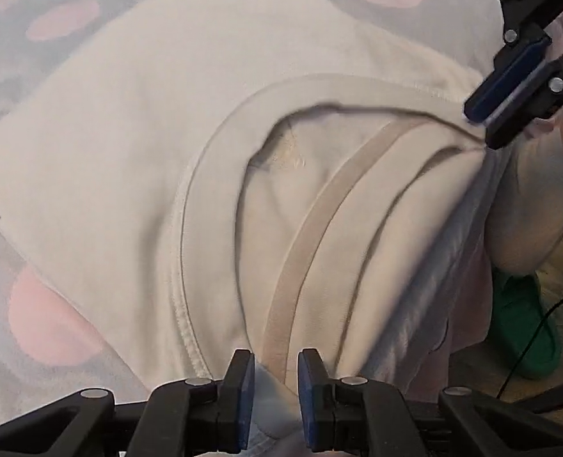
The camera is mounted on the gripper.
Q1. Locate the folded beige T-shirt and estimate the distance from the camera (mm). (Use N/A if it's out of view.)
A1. (150, 128), 219 millimetres

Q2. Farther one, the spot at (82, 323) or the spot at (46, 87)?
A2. the spot at (46, 87)

